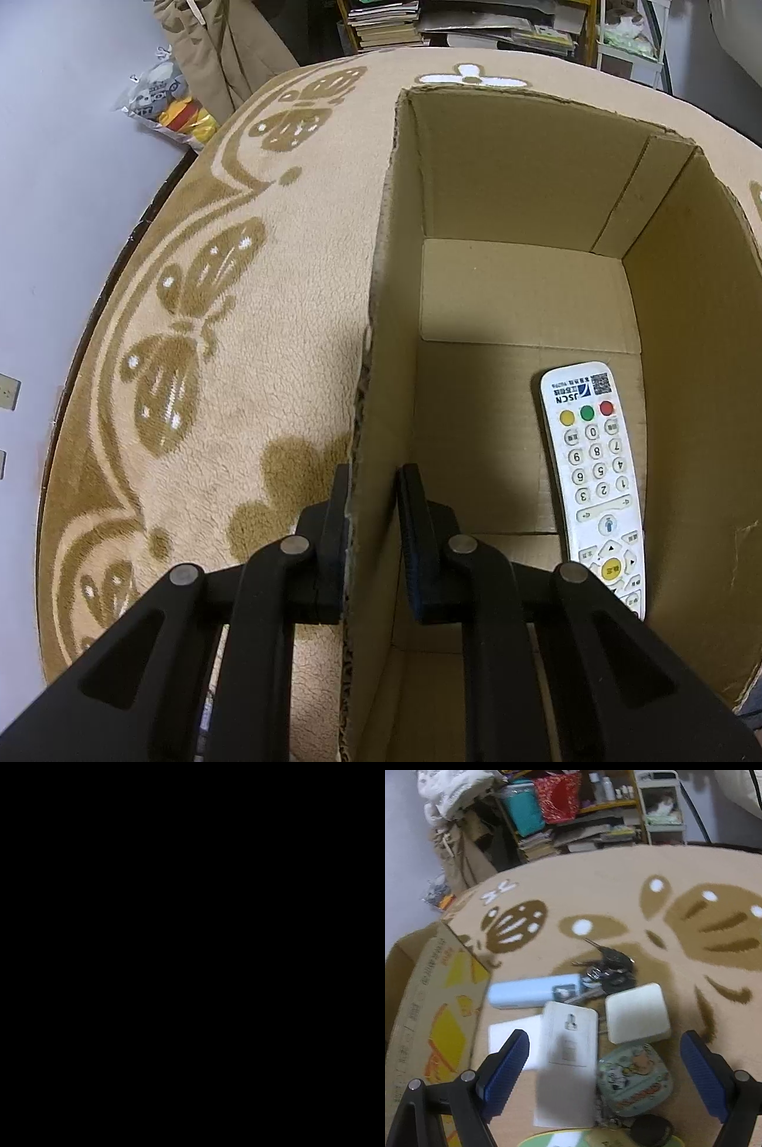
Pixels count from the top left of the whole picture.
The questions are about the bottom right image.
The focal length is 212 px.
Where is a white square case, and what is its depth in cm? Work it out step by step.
Pixel: (636, 1012)
Opposite edges: (606, 1021), (667, 1010)
Size in pixels = sqrt((667 - 606)**2 + (1021 - 1010)**2) = 62 px
Physical size ~ 5.3 cm
Distance = focal length * physical size / size in pixels = 212 * 5.3 / 62 = 18.1 cm
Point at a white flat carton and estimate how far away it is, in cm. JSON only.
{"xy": [571, 1042], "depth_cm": 17.2}
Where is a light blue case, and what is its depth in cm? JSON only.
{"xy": [532, 991], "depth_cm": 20.8}
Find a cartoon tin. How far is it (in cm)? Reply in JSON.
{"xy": [634, 1079], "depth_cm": 14.2}
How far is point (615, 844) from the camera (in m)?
0.97
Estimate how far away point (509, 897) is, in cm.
37.5
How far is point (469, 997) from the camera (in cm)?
22.6
